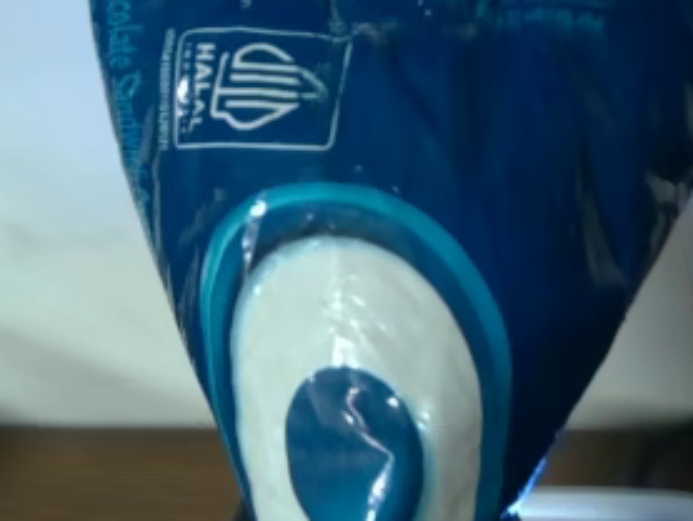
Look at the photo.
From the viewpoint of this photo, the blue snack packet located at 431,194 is 6.5 cm away.
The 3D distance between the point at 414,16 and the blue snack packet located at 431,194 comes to 1.6 cm.
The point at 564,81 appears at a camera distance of 6.8 cm.
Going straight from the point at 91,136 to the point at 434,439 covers 20.5 cm.
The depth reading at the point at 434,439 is 6.2 cm.
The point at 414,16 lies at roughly 6.9 cm from the camera.
